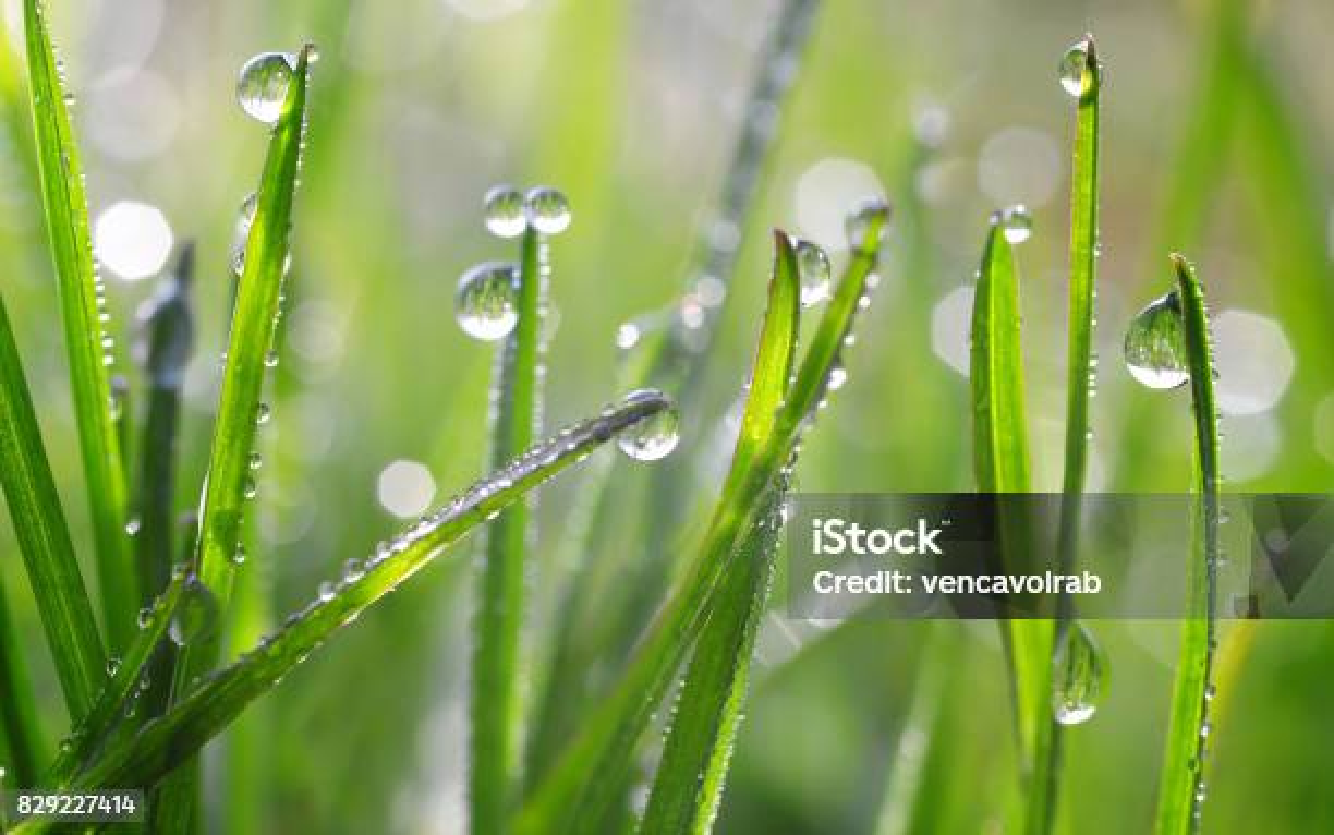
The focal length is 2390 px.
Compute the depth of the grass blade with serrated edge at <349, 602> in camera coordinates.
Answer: 91 mm
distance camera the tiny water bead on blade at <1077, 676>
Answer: 103 mm
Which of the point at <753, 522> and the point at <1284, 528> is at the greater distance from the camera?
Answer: The point at <1284, 528>
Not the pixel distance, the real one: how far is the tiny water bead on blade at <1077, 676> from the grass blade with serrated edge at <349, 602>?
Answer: 32 mm
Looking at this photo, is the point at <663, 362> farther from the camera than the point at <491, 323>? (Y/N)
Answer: Y
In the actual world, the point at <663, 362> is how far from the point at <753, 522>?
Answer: 39 mm
